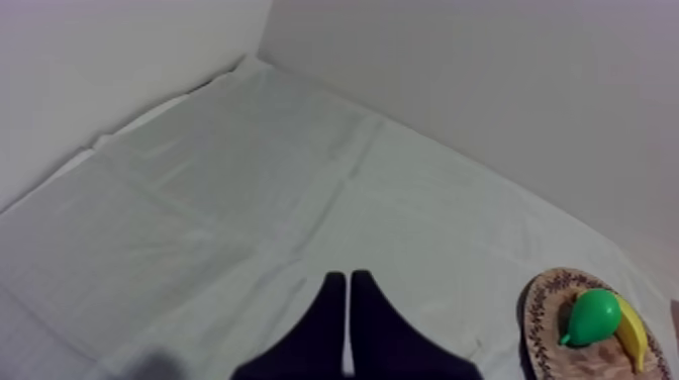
Report the depth value at the point at x=655, y=139. Answer in centimeters. Just the number. 52.6
What depth does the camera see the point at x=352, y=198 at? Answer in centimeters. Just the number. 48.5
Locate a pear and estimate the distance from the camera (centimeters). x=591, y=315, 36.4cm
